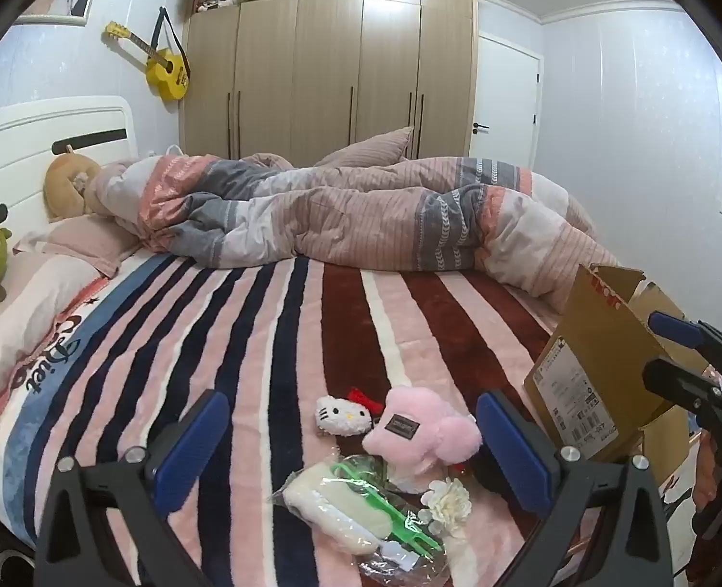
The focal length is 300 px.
[request] what is distance of the cream fabric flower seen at (448, 502) to the camera
In centimetres, please.
[reply] 19.1cm
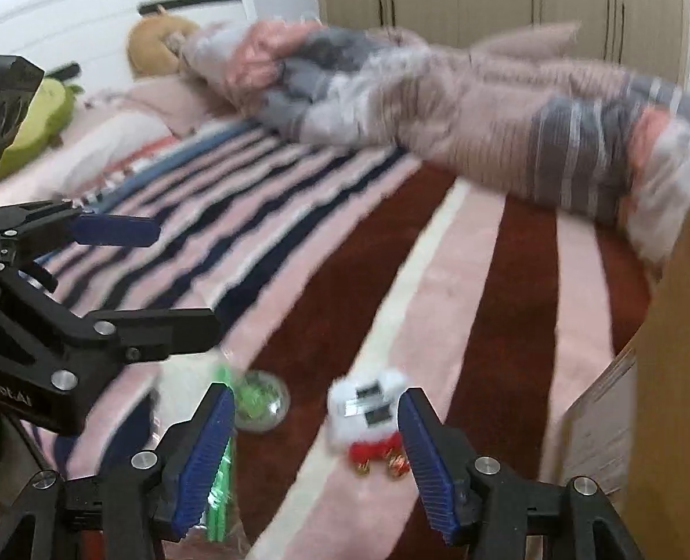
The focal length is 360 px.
[request] what is distance of point (308, 46) to the camera
In centimetres, please.
[reply] 65.9cm
